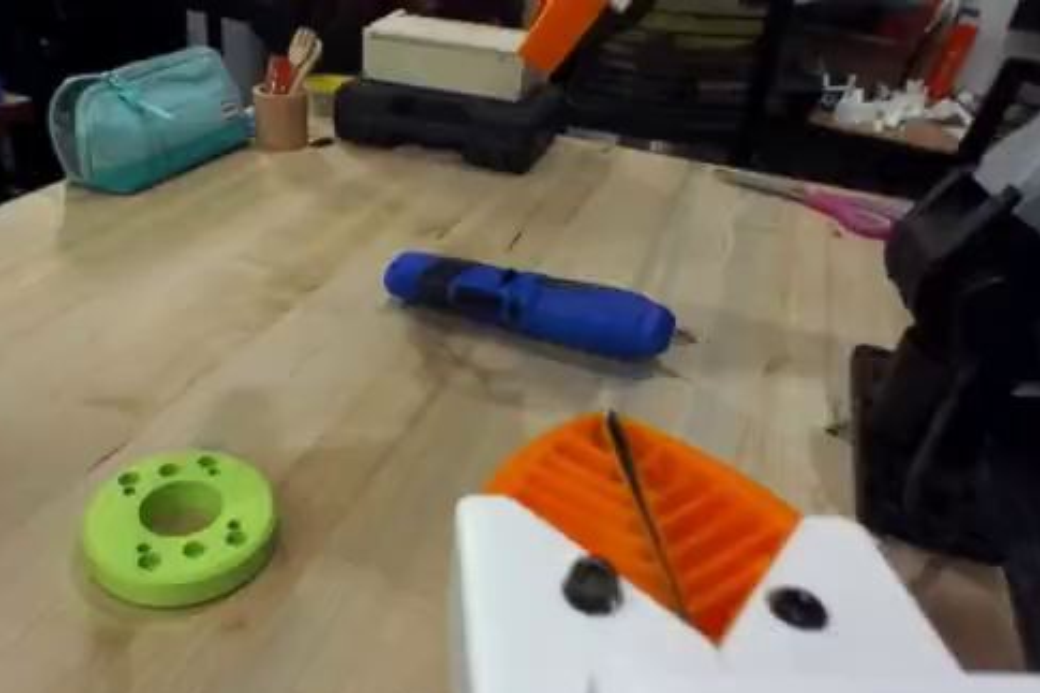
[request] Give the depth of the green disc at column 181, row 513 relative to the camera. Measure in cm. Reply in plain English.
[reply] In camera coordinates, the green disc at column 181, row 513 has a depth of 38 cm.
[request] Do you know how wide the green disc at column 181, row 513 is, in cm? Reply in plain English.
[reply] The span of the green disc at column 181, row 513 from edge to edge is 8 cm.
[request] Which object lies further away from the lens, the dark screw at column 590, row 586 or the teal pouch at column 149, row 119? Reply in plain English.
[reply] As for the dark screw at column 590, row 586 and the teal pouch at column 149, row 119, the farther away is the teal pouch.
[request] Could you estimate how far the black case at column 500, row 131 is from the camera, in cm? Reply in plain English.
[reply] The distance from the camera to the black case at column 500, row 131 is 83 cm.
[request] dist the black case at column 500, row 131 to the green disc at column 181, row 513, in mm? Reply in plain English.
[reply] In the real scene, the black case at column 500, row 131 and the green disc at column 181, row 513 are separated by 592 mm, point to point.
